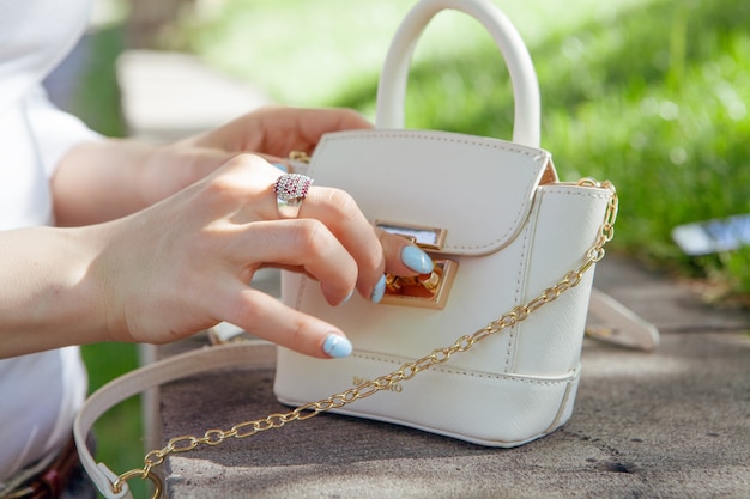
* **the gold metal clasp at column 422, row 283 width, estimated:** 3.8 cm
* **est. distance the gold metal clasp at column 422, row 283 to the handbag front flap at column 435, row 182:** 5.5 cm
